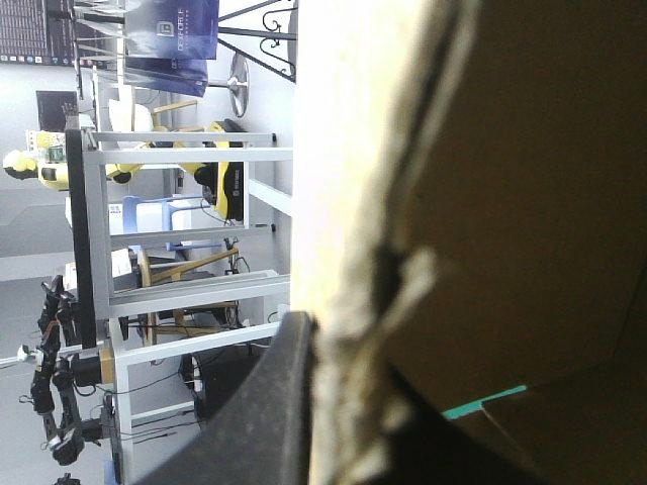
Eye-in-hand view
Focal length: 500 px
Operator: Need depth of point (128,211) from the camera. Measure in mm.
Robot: It's about 3332 millimeters away.
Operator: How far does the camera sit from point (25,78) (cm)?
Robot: 393.0 centimeters, roughly.
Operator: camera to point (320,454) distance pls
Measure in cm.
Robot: 9.2 centimeters.
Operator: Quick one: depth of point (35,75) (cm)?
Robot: Roughly 394.2 centimeters from the viewpoint.
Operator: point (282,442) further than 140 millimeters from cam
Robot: No
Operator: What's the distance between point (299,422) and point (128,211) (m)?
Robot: It comes to 3.494 meters.
